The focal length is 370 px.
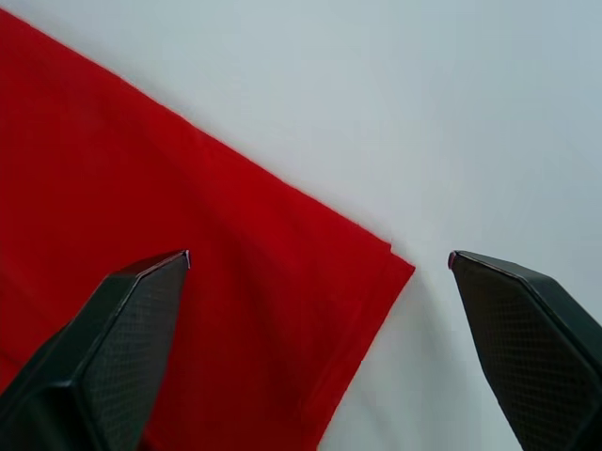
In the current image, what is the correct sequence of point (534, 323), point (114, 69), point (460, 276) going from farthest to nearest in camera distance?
point (114, 69), point (460, 276), point (534, 323)

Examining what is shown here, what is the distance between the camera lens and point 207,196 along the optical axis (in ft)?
0.39

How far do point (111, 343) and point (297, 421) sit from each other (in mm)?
61

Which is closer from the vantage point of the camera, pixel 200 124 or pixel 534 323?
pixel 534 323

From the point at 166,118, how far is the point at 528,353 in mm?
124

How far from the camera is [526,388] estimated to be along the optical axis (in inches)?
2.70

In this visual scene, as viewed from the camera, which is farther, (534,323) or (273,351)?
(273,351)

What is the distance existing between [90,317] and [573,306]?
0.273 feet

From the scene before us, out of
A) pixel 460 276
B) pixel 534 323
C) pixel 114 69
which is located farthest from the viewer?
pixel 114 69

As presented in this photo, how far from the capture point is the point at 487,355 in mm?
84

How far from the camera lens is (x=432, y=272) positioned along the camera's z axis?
112 millimetres

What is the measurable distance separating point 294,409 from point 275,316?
0.084ft

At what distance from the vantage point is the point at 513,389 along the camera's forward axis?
2.87 inches

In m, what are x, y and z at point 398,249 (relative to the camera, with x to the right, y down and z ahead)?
(0.030, 0.008, 0.114)

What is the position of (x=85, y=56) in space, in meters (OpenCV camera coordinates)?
(-0.083, -0.064, 0.139)

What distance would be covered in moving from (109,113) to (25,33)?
53mm

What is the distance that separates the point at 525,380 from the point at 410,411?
0.134 ft

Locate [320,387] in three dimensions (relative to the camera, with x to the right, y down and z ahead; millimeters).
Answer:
(5, 46, 102)

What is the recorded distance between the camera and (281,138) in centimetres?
12.8

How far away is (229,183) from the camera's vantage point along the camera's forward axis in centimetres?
12.0

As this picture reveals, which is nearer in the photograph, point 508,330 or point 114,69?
point 508,330

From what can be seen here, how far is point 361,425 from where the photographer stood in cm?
10.0

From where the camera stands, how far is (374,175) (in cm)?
12.2
